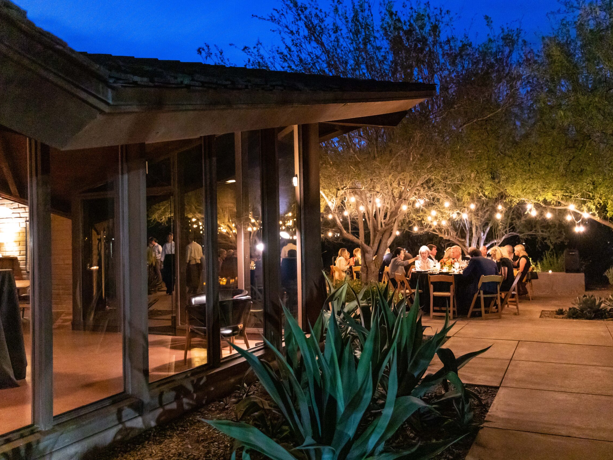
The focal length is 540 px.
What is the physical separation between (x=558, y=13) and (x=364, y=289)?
10446 mm

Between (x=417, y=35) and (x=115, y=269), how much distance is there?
9837mm

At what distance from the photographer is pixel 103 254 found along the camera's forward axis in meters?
4.79

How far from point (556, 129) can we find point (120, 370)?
11567 mm

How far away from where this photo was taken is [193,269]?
512cm

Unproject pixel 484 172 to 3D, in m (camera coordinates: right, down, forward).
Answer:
(4.37, -1.41, 13.17)

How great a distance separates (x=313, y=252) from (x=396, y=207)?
6244mm

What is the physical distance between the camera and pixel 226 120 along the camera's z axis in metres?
4.00

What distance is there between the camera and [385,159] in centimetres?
1192

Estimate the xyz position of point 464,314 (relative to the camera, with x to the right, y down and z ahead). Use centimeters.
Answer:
(302, 161, 1030)

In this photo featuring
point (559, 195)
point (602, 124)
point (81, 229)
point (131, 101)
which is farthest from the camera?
point (559, 195)

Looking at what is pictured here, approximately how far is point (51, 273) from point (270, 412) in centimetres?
189

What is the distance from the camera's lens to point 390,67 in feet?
39.3

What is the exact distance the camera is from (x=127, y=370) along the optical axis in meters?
4.17

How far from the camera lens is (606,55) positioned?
11101mm

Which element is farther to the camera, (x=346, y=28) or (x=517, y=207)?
(x=517, y=207)

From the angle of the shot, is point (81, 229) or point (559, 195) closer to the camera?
point (81, 229)

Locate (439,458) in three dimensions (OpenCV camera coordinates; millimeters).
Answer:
(874, 1495, 3527)

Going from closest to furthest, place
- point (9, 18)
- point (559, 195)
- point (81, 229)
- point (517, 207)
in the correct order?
1. point (9, 18)
2. point (81, 229)
3. point (559, 195)
4. point (517, 207)

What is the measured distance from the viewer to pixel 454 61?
1220 cm

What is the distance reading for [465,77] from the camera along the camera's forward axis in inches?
481

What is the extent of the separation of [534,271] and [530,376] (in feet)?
28.3

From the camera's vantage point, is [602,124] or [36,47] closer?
[36,47]
